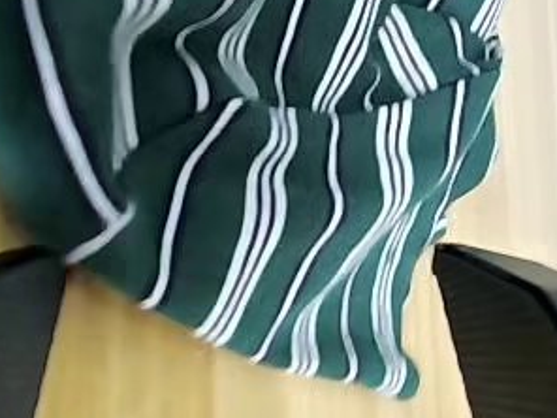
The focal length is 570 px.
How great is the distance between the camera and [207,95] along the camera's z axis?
0.12m

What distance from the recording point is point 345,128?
0.16m

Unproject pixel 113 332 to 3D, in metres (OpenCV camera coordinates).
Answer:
(-0.034, 0.026, 0.115)

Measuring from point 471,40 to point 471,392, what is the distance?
5.64 inches

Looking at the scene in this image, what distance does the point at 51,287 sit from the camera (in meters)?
0.08

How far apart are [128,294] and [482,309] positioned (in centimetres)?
6.4

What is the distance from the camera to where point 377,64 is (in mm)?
170

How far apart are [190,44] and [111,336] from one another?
0.205ft

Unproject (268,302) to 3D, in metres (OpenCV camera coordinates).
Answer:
(-0.003, 0.022, 0.138)

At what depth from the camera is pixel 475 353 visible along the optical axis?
3.56 inches

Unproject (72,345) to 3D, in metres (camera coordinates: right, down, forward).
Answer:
(-0.040, 0.027, 0.108)

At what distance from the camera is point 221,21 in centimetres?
12.1

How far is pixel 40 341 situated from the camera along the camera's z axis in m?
0.08

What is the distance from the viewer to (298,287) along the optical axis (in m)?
0.15

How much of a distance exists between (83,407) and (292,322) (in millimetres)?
59

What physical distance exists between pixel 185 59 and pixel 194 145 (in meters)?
0.02

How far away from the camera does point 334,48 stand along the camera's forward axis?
15.0 cm
